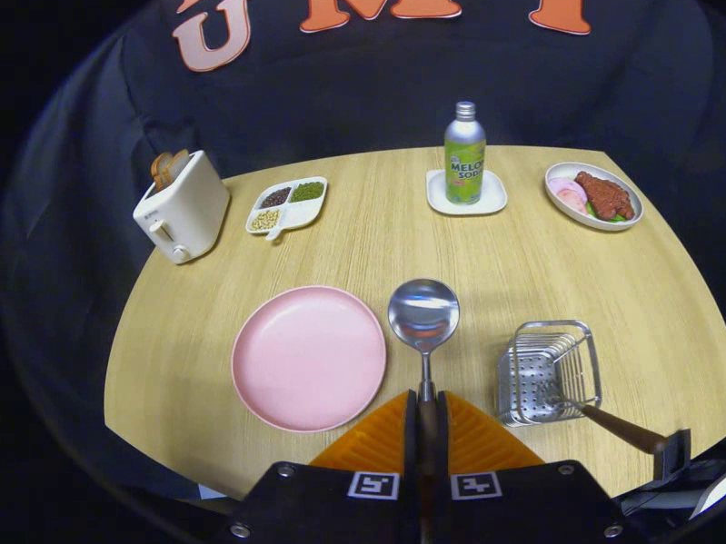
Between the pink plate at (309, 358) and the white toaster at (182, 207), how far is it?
37.7 centimetres
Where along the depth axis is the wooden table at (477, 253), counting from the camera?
39.8 centimetres
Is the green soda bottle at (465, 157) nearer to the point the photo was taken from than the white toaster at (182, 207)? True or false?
true
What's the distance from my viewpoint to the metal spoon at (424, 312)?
15.6 centimetres
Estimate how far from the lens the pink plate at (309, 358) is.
34.6 centimetres
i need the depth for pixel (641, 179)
57.5 centimetres
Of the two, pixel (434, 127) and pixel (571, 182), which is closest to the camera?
pixel (571, 182)
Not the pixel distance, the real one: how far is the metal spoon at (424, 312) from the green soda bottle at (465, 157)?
32.7 centimetres
